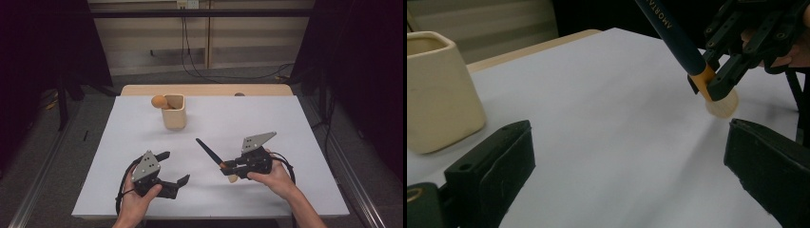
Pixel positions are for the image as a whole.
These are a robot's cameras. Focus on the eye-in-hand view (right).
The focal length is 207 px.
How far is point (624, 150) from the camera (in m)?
0.25
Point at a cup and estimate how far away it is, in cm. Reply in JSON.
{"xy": [437, 90], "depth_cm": 20.6}
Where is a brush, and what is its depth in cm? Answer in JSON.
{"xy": [673, 32], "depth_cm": 14.0}
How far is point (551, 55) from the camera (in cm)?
47.4
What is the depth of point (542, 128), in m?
0.27
